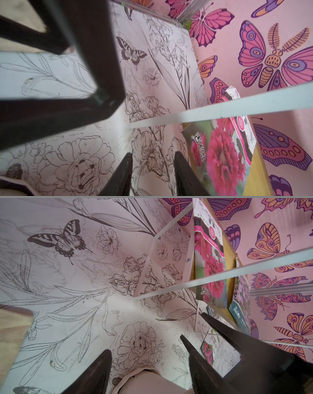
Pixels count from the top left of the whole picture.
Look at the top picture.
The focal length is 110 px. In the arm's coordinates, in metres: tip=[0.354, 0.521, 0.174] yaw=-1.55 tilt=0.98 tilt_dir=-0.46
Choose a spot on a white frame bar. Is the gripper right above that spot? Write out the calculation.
White frame bar: at (220, 109)
Spot straight below the gripper: (109, 148)
Error right in the picture ≈ 0.033 m
Error up in the picture ≈ 0.036 m
Picture right, in the arm's axes = (cos(yaw), sin(yaw)) = (cos(-1.55), sin(-1.55)) = (0.021, -1.000)
Picture up, in the arm's axes = (-sin(yaw), cos(yaw)) = (1.000, 0.021)
Move = error right × picture right + error up × picture up = 0.033 × (0.021, -1.000) + 0.036 × (1.000, 0.021) = (0.037, -0.032) m
Target = tip + move = (0.354, 0.521) + (0.037, -0.032) = (0.391, 0.489) m
Length of the move = √(0.037² + (-0.032)²) = 0.049 m
Lined up (within 0.02 m)? 0.049 ≥ 0.02, so no
